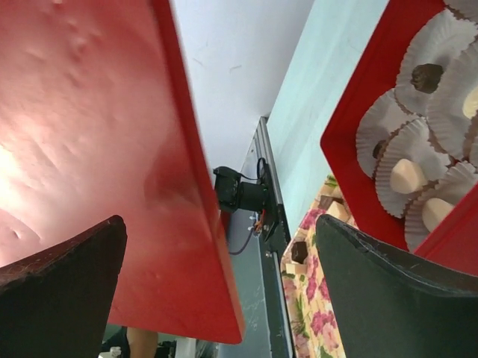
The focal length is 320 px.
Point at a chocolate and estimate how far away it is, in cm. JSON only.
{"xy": [428, 72], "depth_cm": 29.4}
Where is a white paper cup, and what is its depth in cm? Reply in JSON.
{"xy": [445, 36], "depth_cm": 28.3}
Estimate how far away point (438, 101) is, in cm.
27.2
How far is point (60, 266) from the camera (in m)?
0.09
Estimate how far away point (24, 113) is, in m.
0.14
